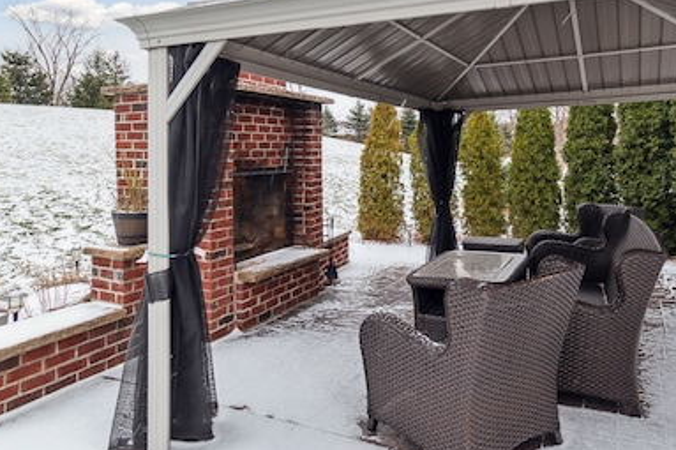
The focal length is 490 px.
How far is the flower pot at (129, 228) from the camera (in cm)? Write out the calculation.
Opposite edges: (113, 227), (147, 227)
Real size ≈ 23.5 cm
Size in pixels = 147 - 113 = 34 px
Depth = focal length · real size / size in pixels = 490 · 23.5 / 34 = 338.7 cm
